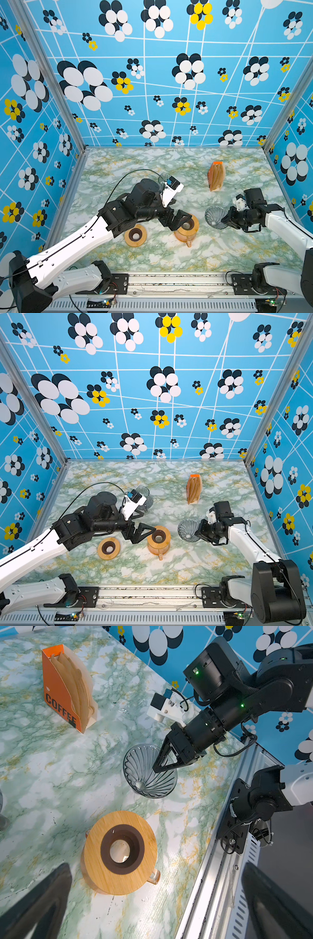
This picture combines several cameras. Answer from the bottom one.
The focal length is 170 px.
How should I move — left/right, up/down — so the gripper aims at the orange box seen at (68, 687)? Answer in inches. Leave out the unit. Count right and up as positive.

[-6.7, 2.7]

Does reaching the metal rail seen at (214, 870) mean moving the hand left or right?

right

Distance of the amber carafe seen at (119, 850) from the lens? Answer in inches. Leave out the unit.

9.7

What is the forward (approach-axis) distance from the jaw tips to the metal rail seen at (214, 870)? Answer in inches. Leave out the unit.

7.3

What forward advance puts the fingertips level with the orange box seen at (68, 687)? Answer in inches. Leave out the unit.

12.6

